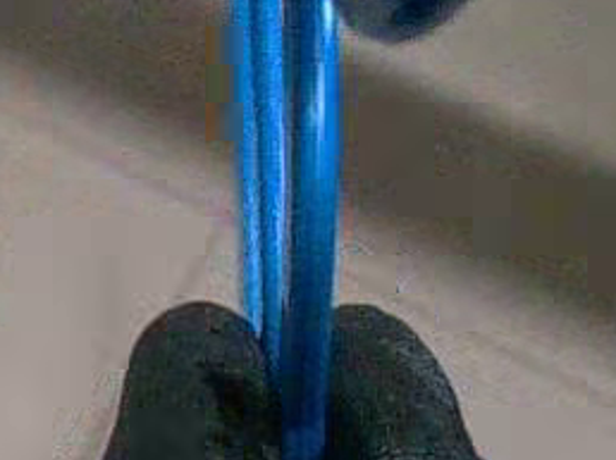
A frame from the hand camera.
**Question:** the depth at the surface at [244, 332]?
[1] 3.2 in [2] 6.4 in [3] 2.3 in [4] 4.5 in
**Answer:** 1

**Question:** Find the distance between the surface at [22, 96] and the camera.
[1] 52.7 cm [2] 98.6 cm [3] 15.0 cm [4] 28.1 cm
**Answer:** 2

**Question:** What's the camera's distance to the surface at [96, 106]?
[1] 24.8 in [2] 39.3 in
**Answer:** 2

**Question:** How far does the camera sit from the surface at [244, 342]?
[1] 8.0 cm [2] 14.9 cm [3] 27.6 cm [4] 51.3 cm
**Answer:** 1

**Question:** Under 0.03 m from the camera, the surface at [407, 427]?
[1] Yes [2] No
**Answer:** 2

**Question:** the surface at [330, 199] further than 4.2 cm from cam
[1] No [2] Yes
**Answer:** 2

